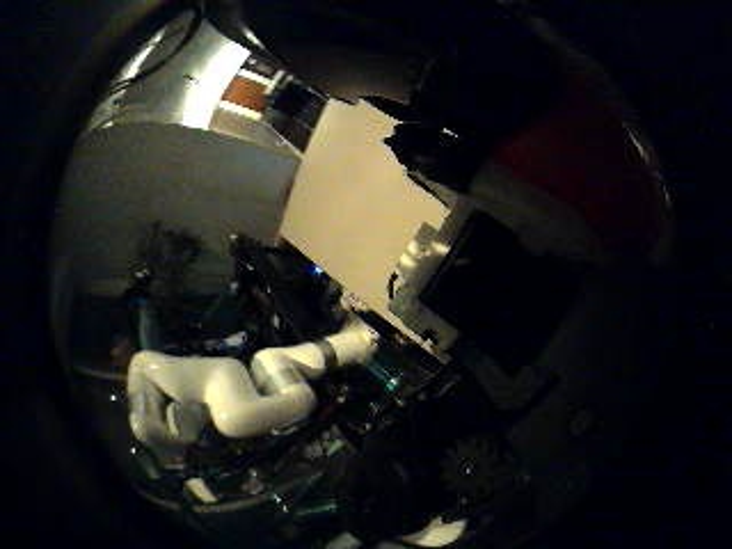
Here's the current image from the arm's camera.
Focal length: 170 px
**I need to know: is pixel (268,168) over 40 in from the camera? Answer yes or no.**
Yes

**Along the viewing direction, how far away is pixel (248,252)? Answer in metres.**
0.833

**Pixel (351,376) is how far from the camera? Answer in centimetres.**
53.6

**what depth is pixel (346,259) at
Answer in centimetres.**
52.7

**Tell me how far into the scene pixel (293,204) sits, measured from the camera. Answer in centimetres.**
77.6

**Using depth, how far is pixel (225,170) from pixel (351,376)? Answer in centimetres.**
186.3

